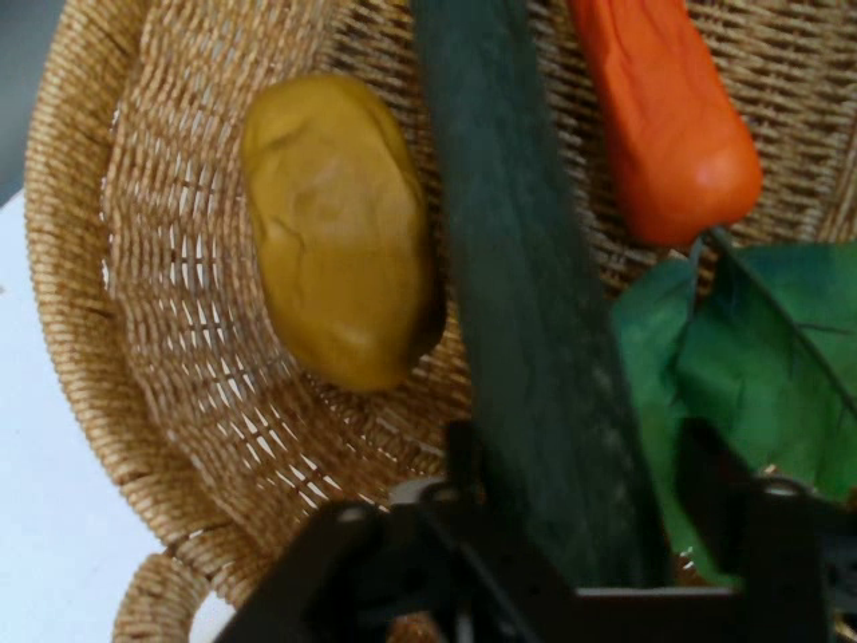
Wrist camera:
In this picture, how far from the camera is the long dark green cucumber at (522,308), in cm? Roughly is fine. 17 cm.
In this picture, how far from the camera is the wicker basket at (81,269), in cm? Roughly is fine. 24 cm.
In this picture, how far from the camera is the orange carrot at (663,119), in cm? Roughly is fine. 23 cm.
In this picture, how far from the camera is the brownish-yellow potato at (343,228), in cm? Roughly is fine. 22 cm.
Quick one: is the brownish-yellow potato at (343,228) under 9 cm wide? Yes.
